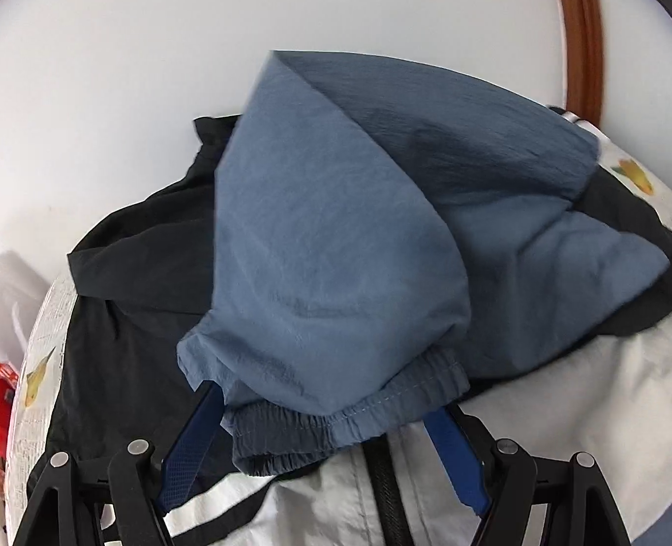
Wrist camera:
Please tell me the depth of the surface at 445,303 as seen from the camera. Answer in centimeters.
8.5 cm.

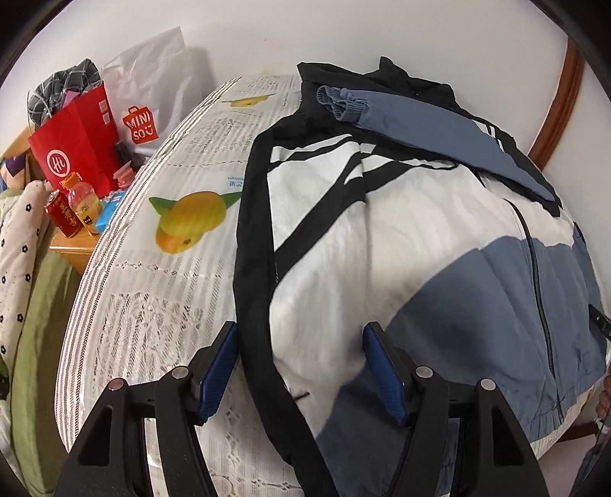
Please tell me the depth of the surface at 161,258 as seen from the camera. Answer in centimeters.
14.5 cm.

